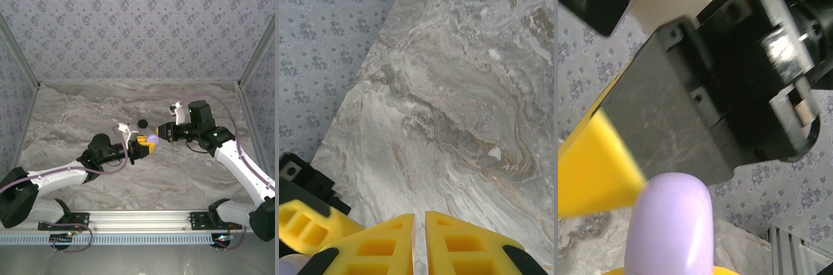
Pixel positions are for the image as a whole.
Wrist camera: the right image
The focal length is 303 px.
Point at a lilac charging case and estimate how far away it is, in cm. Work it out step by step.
Position in the image: (668, 257)
Opposite edges: (624, 264), (713, 264)
Apparent size = 713 - 624 = 89 px
Physical size ≈ 2.1 cm
Distance = focal length × physical size / apparent size = 303 × 2.1 / 89 = 7.1 cm
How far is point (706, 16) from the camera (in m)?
0.121
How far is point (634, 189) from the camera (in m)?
0.097
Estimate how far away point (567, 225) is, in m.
0.451
